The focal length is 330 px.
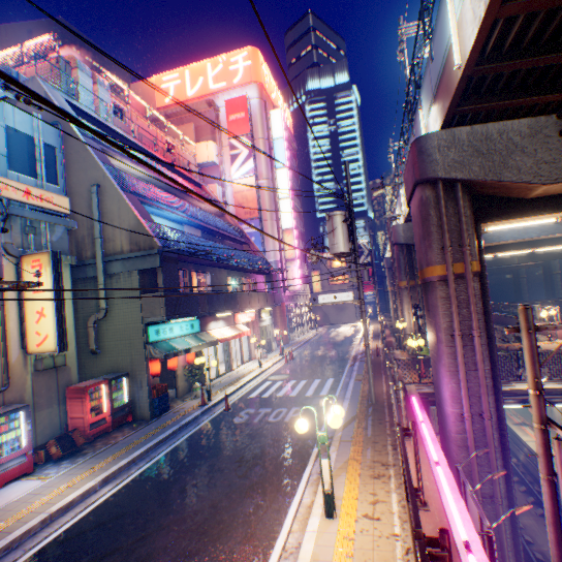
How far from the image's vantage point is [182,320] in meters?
17.3

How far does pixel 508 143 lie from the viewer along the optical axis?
975cm

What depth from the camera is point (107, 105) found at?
21.7 m

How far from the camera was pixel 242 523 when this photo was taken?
7008 mm

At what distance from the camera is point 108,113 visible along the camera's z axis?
2161 cm

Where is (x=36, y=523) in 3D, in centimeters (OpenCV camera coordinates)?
(-555, 552, 759)

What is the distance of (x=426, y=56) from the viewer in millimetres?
19767

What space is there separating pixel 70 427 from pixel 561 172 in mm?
18513

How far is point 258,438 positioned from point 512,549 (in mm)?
8680

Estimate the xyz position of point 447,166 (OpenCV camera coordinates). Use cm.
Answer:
(521, -354, 1020)

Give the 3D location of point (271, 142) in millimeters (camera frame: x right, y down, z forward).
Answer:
(-1016, -15499, 37386)

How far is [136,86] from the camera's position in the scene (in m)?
41.3

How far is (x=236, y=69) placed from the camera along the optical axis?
3754 centimetres

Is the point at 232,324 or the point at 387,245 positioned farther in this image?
the point at 387,245

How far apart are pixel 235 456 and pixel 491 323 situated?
9.48 meters

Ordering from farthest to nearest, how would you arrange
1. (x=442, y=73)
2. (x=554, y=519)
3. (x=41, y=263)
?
(x=41, y=263) > (x=442, y=73) > (x=554, y=519)

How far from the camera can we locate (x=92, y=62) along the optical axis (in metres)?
60.8

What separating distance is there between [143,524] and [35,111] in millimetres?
18925

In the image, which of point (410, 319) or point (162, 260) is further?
point (410, 319)

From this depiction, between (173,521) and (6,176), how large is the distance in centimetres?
1194

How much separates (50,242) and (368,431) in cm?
1335

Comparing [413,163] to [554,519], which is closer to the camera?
[554,519]

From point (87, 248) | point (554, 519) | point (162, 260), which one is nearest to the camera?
point (554, 519)
